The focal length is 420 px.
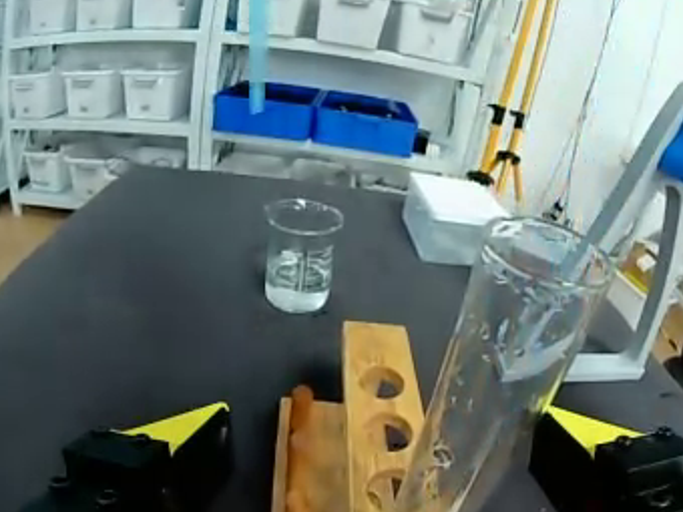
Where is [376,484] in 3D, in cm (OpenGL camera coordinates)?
(1.2, -8.9, -14.8)

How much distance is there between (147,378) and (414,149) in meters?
1.692

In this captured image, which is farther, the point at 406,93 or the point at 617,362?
the point at 406,93

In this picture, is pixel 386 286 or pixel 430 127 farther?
pixel 430 127

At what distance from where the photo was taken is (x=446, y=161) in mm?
1797

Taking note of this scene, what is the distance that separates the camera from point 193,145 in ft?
5.745

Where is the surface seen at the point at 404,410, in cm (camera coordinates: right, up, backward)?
(2.7, -6.9, -17.9)

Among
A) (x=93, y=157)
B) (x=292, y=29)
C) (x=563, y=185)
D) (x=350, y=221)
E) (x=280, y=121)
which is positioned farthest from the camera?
(x=563, y=185)

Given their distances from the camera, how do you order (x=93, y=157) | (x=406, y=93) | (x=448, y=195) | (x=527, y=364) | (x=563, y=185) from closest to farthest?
1. (x=527, y=364)
2. (x=448, y=195)
3. (x=93, y=157)
4. (x=406, y=93)
5. (x=563, y=185)

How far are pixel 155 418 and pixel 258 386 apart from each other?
0.078 m

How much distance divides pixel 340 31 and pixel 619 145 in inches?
77.25

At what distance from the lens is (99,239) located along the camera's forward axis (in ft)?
1.377

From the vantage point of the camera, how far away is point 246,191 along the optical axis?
0.597 meters

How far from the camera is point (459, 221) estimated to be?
1.511 feet

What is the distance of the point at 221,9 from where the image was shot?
146.1cm

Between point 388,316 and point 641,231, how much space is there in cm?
298.2

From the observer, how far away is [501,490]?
228 millimetres

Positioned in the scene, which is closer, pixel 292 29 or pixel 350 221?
pixel 350 221

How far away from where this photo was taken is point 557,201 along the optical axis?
92.83 inches

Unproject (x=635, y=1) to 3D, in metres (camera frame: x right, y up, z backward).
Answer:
(1.737, 1.591, -1.766)

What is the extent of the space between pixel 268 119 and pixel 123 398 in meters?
1.538

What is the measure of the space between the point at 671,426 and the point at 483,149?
5.384 ft

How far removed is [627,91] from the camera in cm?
205.9
